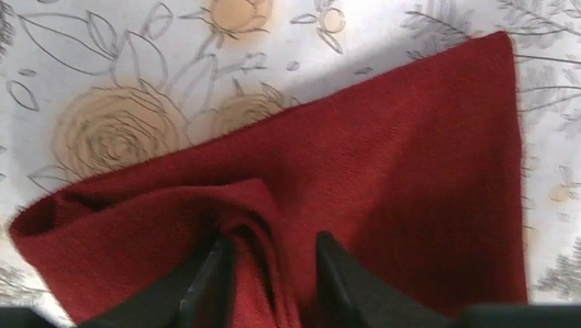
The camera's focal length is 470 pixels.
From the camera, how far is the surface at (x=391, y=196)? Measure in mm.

167mm

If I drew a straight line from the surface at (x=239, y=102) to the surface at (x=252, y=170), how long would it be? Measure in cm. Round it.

2cm

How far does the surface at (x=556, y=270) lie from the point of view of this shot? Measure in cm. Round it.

23cm

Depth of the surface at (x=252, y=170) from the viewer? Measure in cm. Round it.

15cm

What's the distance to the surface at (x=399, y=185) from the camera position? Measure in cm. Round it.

17cm

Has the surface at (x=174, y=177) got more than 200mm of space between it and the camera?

No

